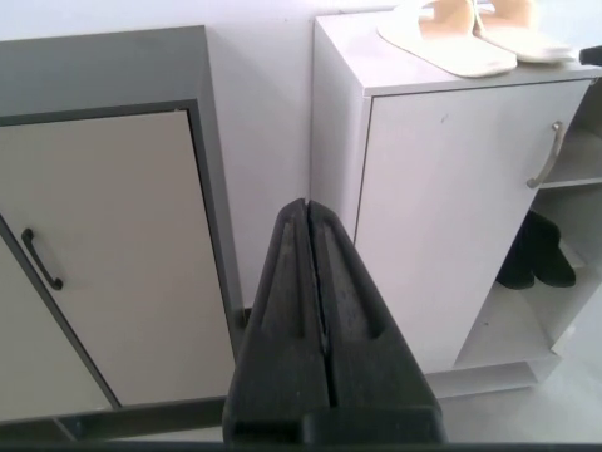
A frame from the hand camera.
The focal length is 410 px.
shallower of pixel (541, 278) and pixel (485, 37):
Pixel (485, 37).
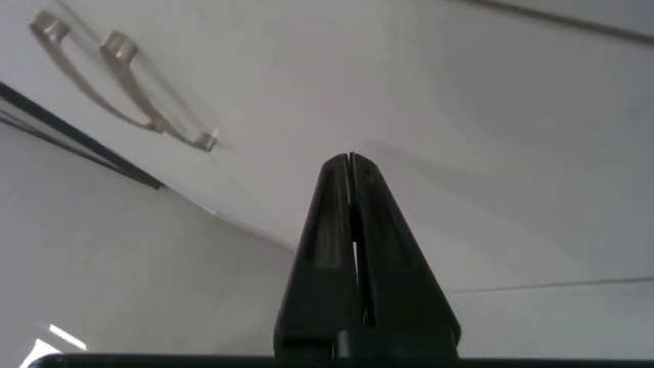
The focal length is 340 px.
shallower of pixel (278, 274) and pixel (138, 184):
Pixel (278, 274).
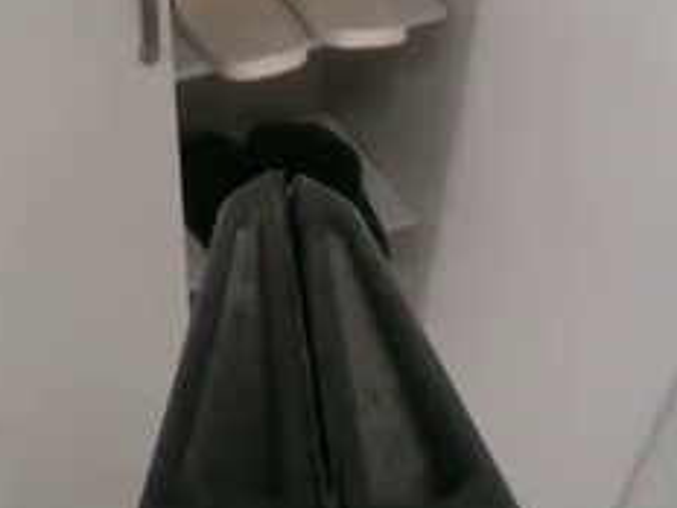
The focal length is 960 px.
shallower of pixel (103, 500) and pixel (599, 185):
Pixel (599, 185).
